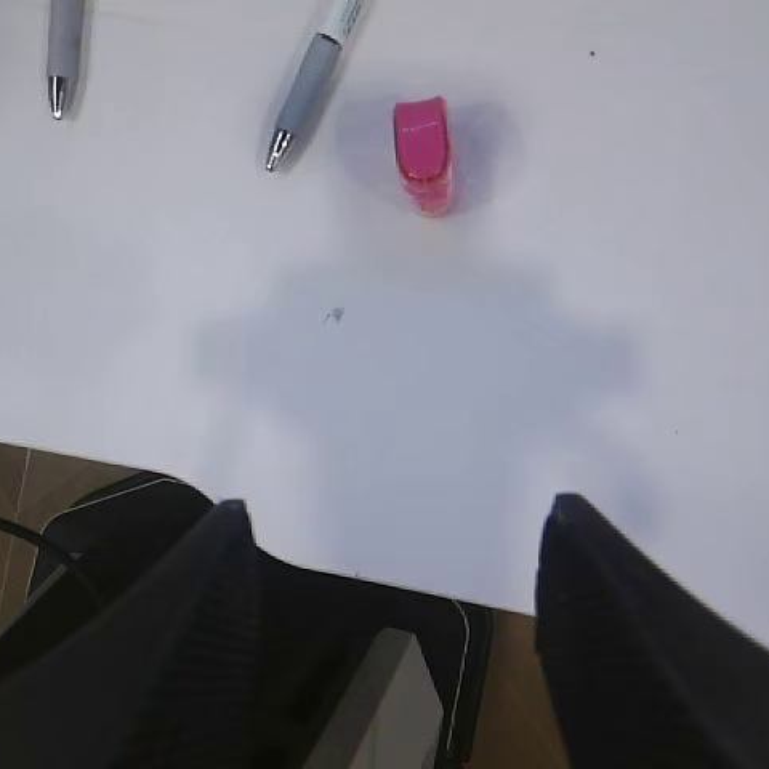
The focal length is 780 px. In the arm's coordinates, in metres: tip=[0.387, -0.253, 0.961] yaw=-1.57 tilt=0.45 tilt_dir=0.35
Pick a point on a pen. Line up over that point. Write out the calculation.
Pen: pixel (319, 63)
Spot straight below the gripper: (456, 417)
Error right in the picture ≈ -0.054 m
Error up in the picture ≈ 0.137 m
Picture right, in the arm's axes = (cos(yaw), sin(yaw)) = (cos(-1.57), sin(-1.57)) = (0.001, -1.000)
Picture up, in the arm's axes = (-sin(yaw), cos(yaw)) = (1.000, 0.001)
Move = error right · picture right + error up · picture up = -0.054 · (0.001, -1.000) + 0.137 · (1.000, 0.001) = (0.137, 0.054) m
Target = tip + move = (0.387, -0.253) + (0.137, 0.054) = (0.524, -0.199) m
Distance to move = √(0.137² + 0.054²) = 0.147 m
Lined up already (within 0.02 m)? 0.147 ≥ 0.02, so no
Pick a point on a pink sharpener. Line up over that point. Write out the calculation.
Pink sharpener: pixel (418, 120)
Spot straight below the gripper: (456, 417)
Error right in the picture ≈ -0.012 m
Error up in the picture ≈ 0.106 m
Picture right, in the arm's axes = (cos(yaw), sin(yaw)) = (cos(-1.57), sin(-1.57)) = (0.001, -1.000)
Picture up, in the arm's axes = (-sin(yaw), cos(yaw)) = (1.000, 0.001)
Move = error right · picture right + error up · picture up = -0.012 · (0.001, -1.000) + 0.106 · (1.000, 0.001) = (0.106, 0.012) m
Target = tip + move = (0.387, -0.253) + (0.106, 0.012) = (0.493, -0.241) m
Distance to move = √(0.106² + 0.012²) = 0.107 m
Lined up already (within 0.02 m)? 0.107 ≥ 0.02, so no
